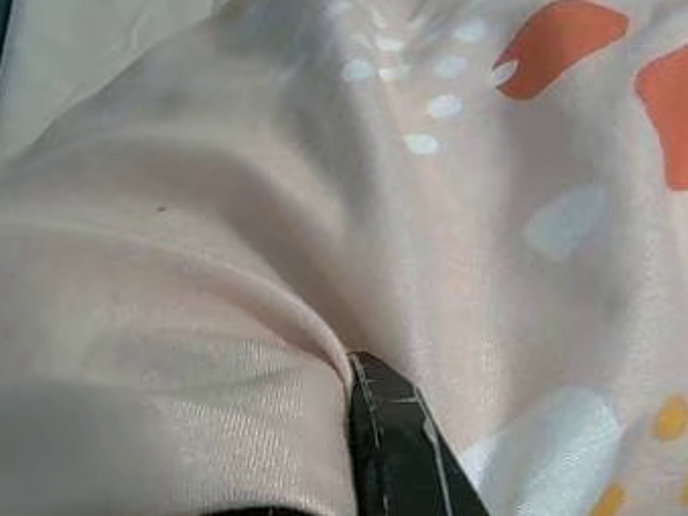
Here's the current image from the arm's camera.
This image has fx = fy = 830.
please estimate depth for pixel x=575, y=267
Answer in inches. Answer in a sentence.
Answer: The camera sees pixel x=575, y=267 at a depth of 4.6 in.
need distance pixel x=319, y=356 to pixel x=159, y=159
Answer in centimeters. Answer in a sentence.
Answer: As the crow flies, pixel x=319, y=356 to pixel x=159, y=159 is 4.9 cm.
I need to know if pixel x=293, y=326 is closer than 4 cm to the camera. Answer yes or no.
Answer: No.
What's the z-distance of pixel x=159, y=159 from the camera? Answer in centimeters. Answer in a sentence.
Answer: Pixel x=159, y=159 sits 12.9 cm from the camera.
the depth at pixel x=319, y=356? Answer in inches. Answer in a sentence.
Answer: Along the camera's viewing axis, pixel x=319, y=356 is 3.9 in out.
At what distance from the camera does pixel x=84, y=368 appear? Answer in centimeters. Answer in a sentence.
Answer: Along the camera's viewing axis, pixel x=84, y=368 is 8.9 cm out.
